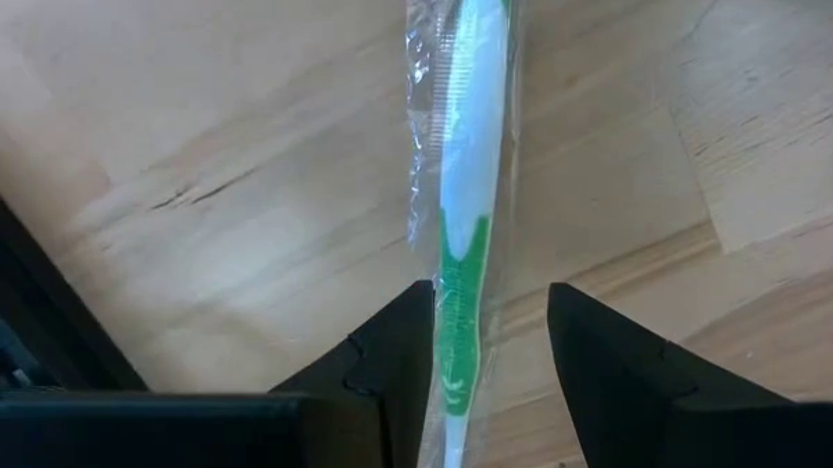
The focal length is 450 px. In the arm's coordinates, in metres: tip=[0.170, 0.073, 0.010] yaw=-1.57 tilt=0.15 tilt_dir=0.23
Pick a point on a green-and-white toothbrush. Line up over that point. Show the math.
Green-and-white toothbrush: pixel (467, 240)
Going straight down, the gripper lands at: (487, 298)
Gap right in the image ≈ -0.005 m
Gap up in the image ≈ 0.015 m
Image right, in the arm's axes = (cos(yaw), sin(yaw)) = (cos(-1.57), sin(-1.57)) = (0.001, -1.000)
Image up, in the arm's axes = (-sin(yaw), cos(yaw)) = (1.000, 0.001)
Move = gap right × image right + gap up × image up = -0.005 × (0.001, -1.000) + 0.015 × (1.000, 0.001) = (0.015, 0.005) m
Target = tip + move = (0.170, 0.073) + (0.015, 0.005) = (0.185, 0.078) m
Length of the move = √(0.015² + 0.005²) = 0.016 m
Already lined up (within 0.02 m)? 0.016 < 0.02, so yes
